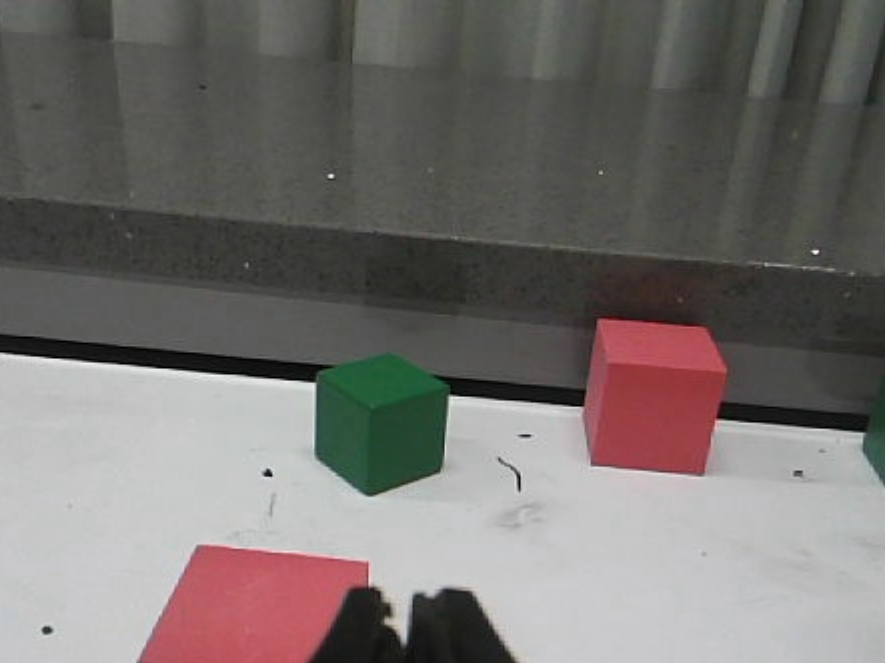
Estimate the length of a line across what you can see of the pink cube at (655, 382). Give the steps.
True span ≈ 7.9 cm
Opposite edges: (648, 467), (661, 324)
Apparent span = √((661 − 648)² + (467 − 324)²) = 144 px
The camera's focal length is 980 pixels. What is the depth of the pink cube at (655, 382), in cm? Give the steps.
Depth = focal length × true span ÷ apparent span = 980 × 7.9 ÷ 144 = 53.8 cm
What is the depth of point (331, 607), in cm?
30.4
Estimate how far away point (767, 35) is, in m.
1.073
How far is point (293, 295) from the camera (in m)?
0.572
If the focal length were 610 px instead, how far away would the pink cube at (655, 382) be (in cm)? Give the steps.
Depth = focal length × true span ÷ apparent span = 610 × 7.9 ÷ 144 = 33.5 cm
